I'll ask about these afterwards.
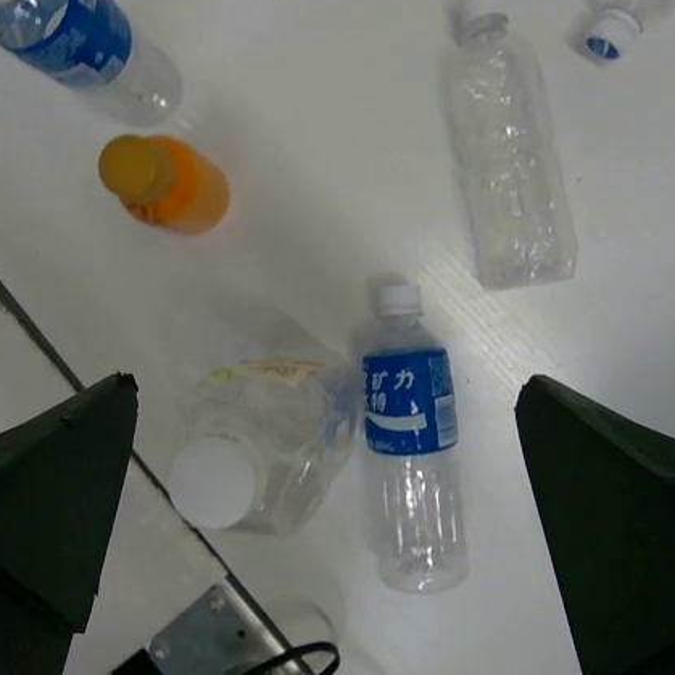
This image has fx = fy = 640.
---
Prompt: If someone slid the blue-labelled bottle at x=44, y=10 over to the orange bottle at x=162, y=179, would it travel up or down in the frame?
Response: down

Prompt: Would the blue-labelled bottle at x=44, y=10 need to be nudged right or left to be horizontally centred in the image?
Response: right

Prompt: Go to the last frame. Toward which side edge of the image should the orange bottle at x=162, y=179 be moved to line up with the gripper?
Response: right

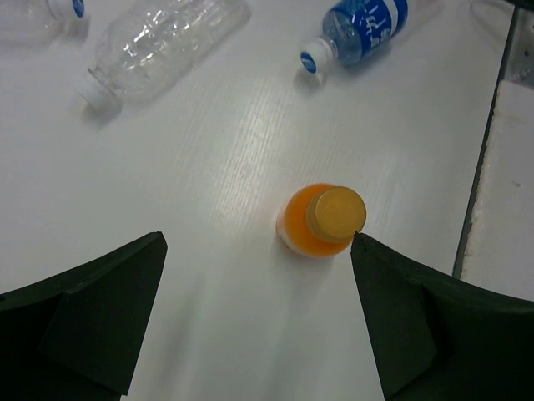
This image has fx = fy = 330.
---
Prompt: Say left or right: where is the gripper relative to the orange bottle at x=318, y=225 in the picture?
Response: left

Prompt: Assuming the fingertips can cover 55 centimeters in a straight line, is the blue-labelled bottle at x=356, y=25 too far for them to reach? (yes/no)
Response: no

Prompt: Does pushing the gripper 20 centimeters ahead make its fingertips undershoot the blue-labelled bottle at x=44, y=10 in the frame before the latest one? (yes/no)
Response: yes

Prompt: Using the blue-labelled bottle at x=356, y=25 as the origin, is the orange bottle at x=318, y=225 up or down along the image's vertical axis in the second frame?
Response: down

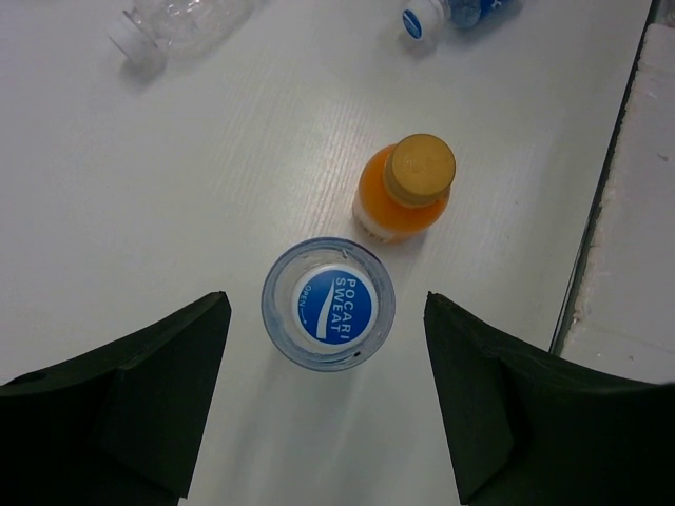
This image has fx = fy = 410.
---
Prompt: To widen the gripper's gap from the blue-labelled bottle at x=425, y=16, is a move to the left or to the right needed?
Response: left

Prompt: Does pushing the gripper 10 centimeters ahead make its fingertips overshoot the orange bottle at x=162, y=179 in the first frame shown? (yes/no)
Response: no

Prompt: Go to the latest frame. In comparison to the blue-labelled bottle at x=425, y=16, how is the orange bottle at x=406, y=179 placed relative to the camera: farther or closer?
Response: closer

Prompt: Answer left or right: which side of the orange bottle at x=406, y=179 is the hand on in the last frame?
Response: left

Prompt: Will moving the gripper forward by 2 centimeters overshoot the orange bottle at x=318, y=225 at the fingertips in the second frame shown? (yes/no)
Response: no

